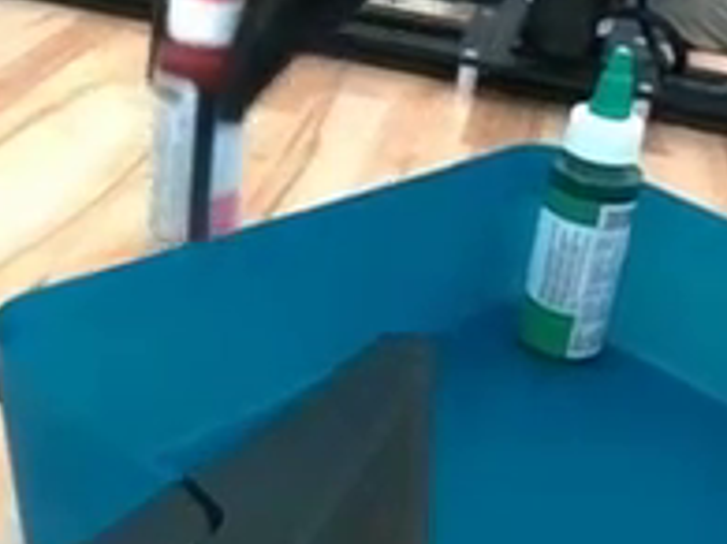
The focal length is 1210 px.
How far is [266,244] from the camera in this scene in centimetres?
38.7

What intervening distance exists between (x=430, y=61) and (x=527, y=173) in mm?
300

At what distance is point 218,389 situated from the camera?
39.5 centimetres

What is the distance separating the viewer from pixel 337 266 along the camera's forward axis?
41.8 centimetres

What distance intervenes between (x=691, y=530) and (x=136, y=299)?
18.6 cm

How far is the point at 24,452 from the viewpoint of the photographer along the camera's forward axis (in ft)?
1.045

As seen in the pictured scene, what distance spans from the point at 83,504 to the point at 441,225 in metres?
0.191

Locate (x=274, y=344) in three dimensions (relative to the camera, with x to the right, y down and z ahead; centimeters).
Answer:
(-2.8, 2.3, 40.8)

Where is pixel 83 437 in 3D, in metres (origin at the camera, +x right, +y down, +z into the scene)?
(-0.063, 0.038, 0.294)

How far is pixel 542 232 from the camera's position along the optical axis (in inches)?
17.64

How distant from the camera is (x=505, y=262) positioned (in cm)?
49.2

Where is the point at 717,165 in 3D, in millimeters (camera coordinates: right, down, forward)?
(208, -62, 687)

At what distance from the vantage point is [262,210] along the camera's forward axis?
0.556 meters

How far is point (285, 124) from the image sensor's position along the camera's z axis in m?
0.652

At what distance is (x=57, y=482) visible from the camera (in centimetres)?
31.1

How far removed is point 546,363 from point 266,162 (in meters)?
0.207
